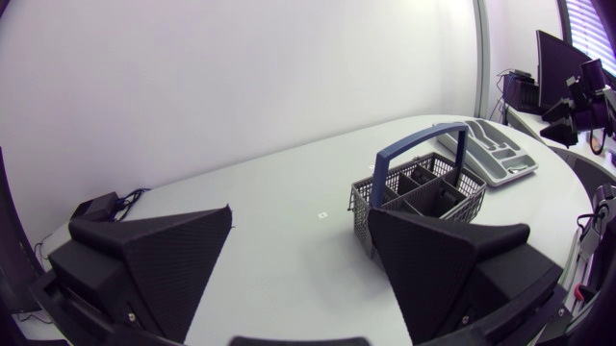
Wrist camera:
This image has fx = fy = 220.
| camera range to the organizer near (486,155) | 0.482 m. |
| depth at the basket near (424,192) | 0.336 m. |
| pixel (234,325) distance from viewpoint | 0.262 m. |
